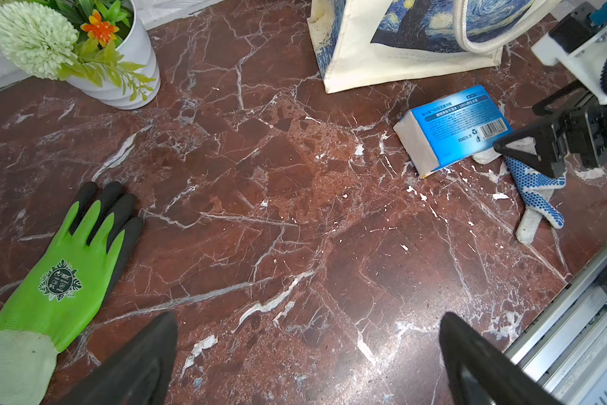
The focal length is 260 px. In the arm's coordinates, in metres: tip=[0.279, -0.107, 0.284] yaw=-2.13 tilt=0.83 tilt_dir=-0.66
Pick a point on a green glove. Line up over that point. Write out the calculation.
Green glove: at (55, 302)
Spot straight below the gripper: (291, 296)
Gap right in the image ≈ -0.280 m
Gap up in the image ≈ -0.003 m
Image right, in the arm's axes = (cos(yaw), sin(yaw)) = (cos(-2.13), sin(-2.13)) = (-0.531, -0.848)
Image up, in the arm's axes = (-sin(yaw), cos(yaw)) = (0.848, -0.531)
Move = gap right × image right + gap up × image up = -0.280 × (-0.531, -0.848) + (-0.003) × (0.848, -0.531) = (0.146, 0.239) m
Target = tip + move = (0.279, -0.107) + (0.146, 0.239) = (0.425, 0.132) m
Length of the move = √(0.146² + 0.239²) = 0.280 m
Lined up before moving (within 0.02 m)? 0.280 ≥ 0.02, so no
